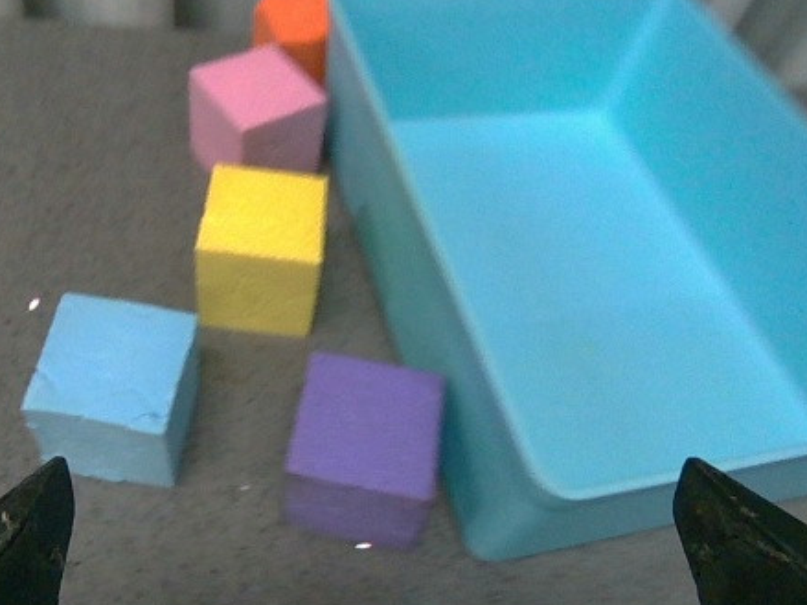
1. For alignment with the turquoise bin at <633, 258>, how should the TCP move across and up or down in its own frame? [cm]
right: 19.8 centimeters and down: 12.8 centimeters
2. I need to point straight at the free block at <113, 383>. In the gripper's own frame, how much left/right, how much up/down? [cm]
left: 8.5 centimeters and down: 10.4 centimeters
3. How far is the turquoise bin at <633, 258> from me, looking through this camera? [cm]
~45.5 centimeters
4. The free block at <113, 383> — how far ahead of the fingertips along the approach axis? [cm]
~16.8 centimeters
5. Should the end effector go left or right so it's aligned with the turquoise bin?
right
